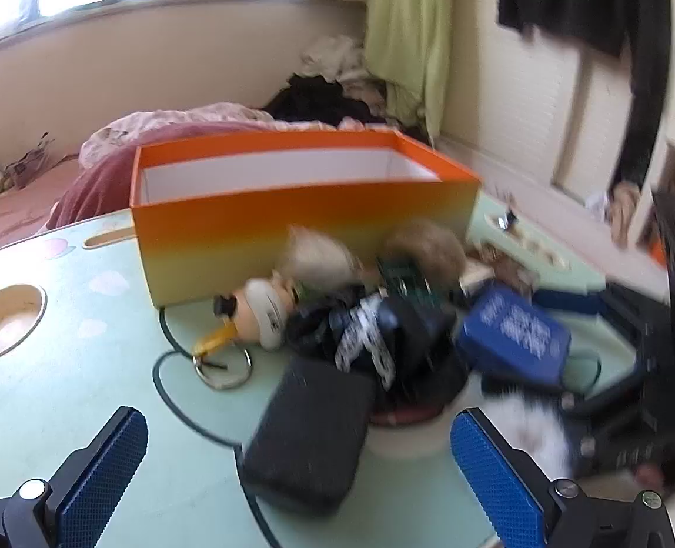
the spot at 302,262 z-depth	19 cm
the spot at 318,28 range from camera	130 cm
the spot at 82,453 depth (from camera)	7 cm
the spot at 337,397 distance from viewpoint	13 cm
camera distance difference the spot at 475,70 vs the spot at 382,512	91 cm
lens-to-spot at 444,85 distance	110 cm
